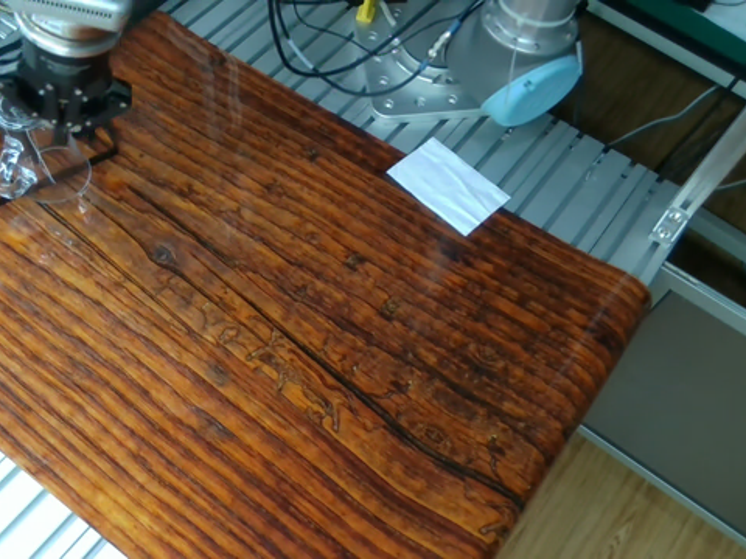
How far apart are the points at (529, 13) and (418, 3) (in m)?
0.18
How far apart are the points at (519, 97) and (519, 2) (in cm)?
10.9
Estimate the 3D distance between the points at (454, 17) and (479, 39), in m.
0.06
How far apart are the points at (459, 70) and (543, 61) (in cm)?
11.6
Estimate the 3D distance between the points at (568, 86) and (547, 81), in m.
0.06
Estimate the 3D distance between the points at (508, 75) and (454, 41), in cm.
9.5
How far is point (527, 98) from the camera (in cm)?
85.6
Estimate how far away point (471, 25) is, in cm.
88.2
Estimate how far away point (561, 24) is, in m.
0.79
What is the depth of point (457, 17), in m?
0.89
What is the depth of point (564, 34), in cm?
81.1
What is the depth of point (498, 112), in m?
0.88
